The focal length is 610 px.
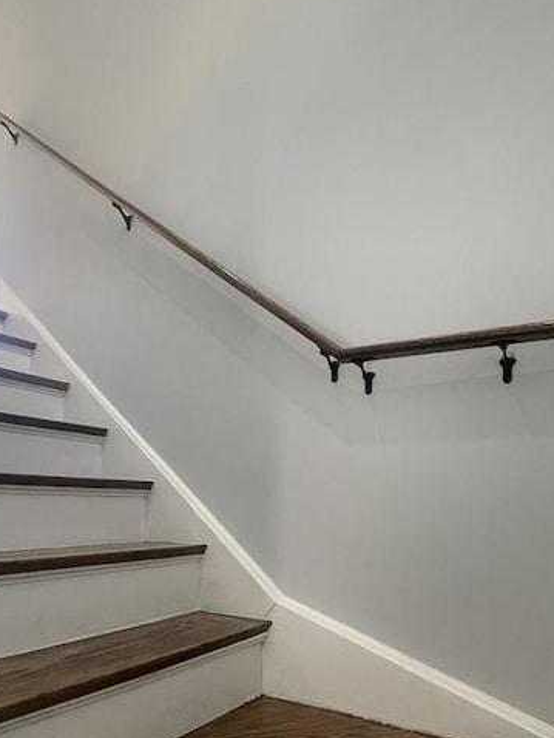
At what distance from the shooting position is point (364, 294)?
5.04ft

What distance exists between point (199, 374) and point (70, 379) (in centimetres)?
61

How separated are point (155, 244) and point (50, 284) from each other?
1.87 ft

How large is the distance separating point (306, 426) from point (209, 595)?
0.53 metres

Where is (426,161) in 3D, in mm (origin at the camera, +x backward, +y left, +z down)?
(-1506, -347, -466)

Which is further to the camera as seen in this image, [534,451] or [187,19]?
[187,19]

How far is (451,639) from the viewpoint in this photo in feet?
4.02

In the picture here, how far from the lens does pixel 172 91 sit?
2135mm

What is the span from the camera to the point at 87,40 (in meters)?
2.50

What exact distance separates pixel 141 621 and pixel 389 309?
961mm

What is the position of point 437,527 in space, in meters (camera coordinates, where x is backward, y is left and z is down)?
(-1.30, -0.35, 0.35)

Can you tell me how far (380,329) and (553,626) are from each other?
2.45ft

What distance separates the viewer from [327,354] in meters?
1.46

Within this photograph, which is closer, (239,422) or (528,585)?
(528,585)

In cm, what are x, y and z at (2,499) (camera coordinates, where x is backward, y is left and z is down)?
(-139, 64, 31)

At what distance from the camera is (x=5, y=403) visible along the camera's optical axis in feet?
6.38

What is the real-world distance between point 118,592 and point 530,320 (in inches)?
42.7

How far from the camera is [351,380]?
151 centimetres

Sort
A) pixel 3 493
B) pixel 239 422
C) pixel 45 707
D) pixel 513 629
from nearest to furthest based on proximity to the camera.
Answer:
pixel 45 707
pixel 513 629
pixel 3 493
pixel 239 422

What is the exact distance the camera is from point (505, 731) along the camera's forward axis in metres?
1.11

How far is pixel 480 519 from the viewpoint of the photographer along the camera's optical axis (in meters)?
1.25

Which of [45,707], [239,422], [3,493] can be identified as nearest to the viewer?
[45,707]

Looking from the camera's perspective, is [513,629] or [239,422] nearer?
[513,629]
